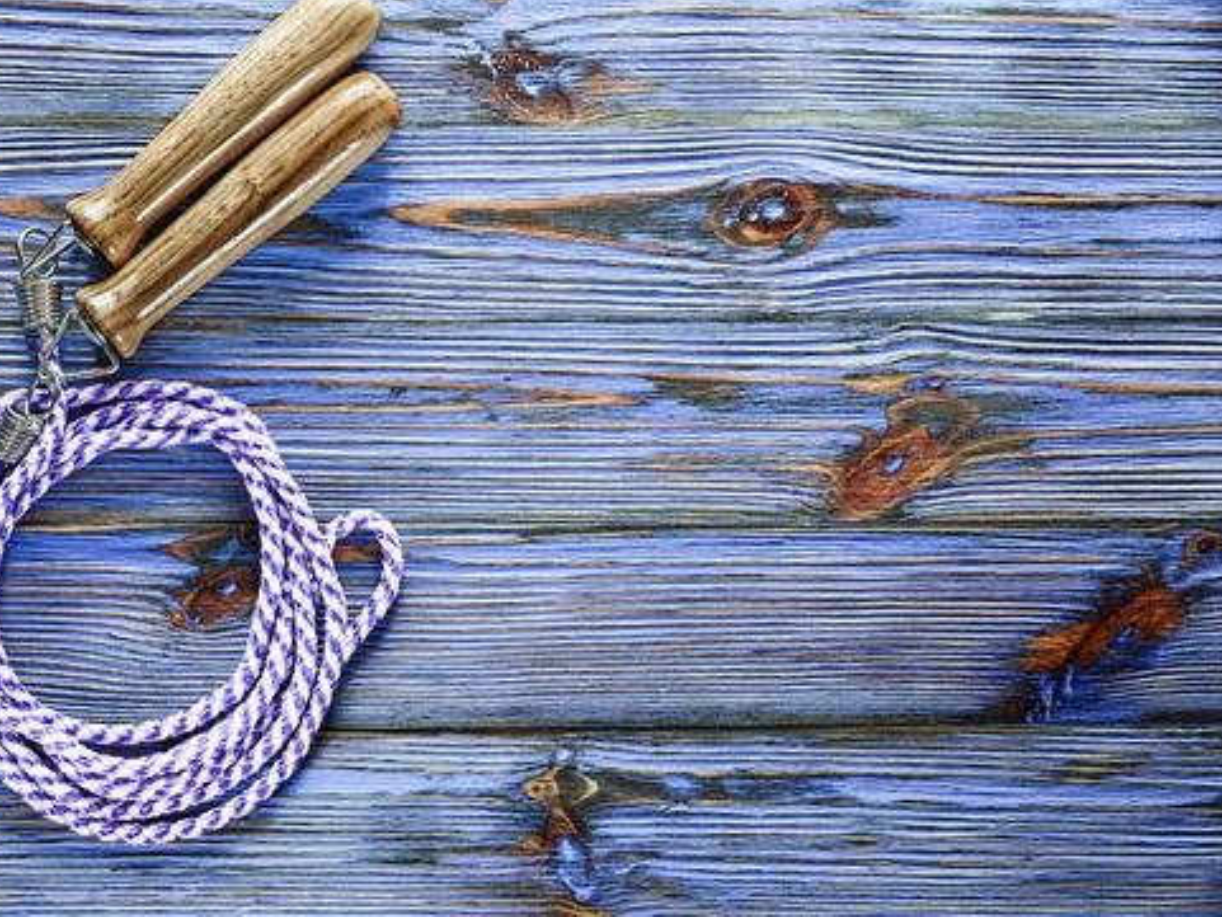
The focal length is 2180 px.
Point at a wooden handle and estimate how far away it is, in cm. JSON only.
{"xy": [245, 207], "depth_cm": 70.4}
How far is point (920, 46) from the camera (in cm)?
75.0
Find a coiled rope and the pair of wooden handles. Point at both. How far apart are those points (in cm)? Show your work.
Coiled rope: at (204, 732), depth ≈ 73.6 cm
Pair of wooden handles: at (245, 158), depth ≈ 71.3 cm
Offset in the image plane ≈ 19.2 cm
Depth offset = 73.6 - 71.3 = 2.3 cm
Total distance = √(offset in the image plane² + depth offset²) = √(19.2² + 2.3²) = 19.3 cm
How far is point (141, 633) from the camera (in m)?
0.74
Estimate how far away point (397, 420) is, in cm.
74.2
